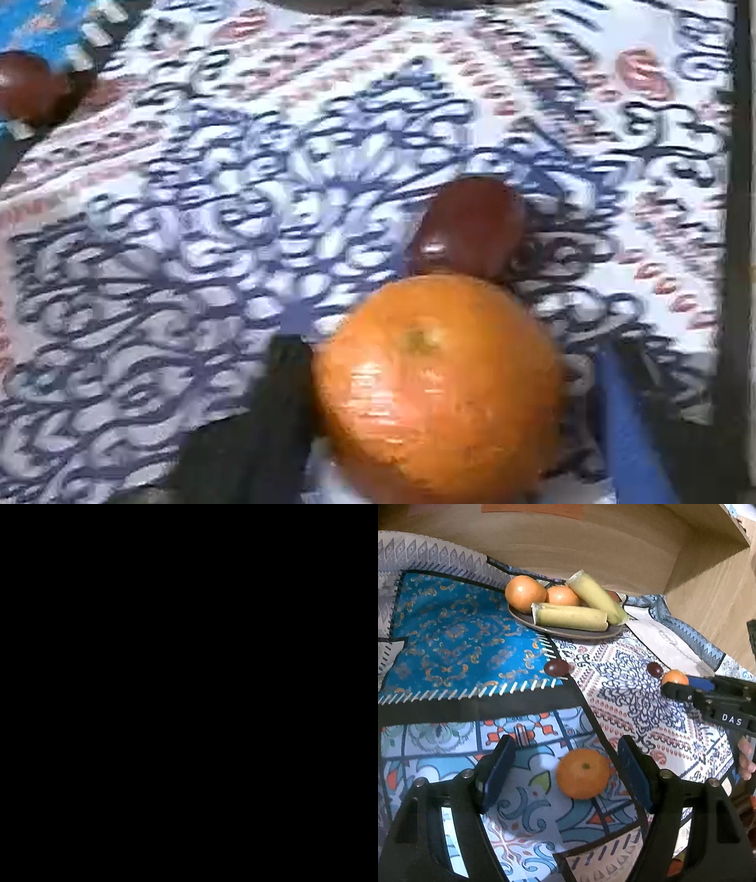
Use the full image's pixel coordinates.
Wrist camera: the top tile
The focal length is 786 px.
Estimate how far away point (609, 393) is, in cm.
10.8
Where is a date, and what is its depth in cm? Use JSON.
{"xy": [468, 227], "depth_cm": 13.5}
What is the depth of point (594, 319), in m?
0.134
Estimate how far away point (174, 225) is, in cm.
15.8
